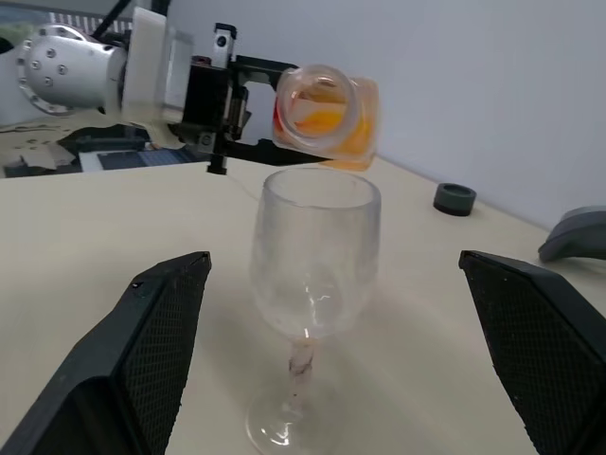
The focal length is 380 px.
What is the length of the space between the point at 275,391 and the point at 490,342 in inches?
8.20

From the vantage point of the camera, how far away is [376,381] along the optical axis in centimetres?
28.4

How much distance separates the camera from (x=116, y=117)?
0.223m

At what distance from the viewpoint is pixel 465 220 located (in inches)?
22.71

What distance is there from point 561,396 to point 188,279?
76 millimetres

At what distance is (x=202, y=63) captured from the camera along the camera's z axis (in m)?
0.215

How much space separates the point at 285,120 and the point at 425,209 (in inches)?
18.01

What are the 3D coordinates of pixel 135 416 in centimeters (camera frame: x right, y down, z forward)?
(-2.7, 3.1, 6.0)

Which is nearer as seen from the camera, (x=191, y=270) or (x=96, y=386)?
(x=96, y=386)

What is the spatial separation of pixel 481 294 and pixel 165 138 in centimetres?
20.4

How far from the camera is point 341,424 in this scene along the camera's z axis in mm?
250

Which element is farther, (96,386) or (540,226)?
(540,226)

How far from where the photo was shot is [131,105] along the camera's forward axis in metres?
0.207

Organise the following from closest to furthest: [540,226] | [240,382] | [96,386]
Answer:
1. [96,386]
2. [240,382]
3. [540,226]

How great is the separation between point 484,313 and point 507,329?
1.1 cm

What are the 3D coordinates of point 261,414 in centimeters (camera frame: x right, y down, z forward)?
(-2.5, 12.5, 25.0)

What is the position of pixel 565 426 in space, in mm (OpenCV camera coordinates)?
(45, 34, 63)

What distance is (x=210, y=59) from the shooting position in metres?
0.223

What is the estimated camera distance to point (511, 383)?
0.079 metres

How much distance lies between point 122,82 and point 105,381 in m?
0.202

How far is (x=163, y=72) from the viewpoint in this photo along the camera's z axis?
0.665 ft

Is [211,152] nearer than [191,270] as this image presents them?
No

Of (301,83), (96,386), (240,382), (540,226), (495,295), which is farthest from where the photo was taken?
(540,226)
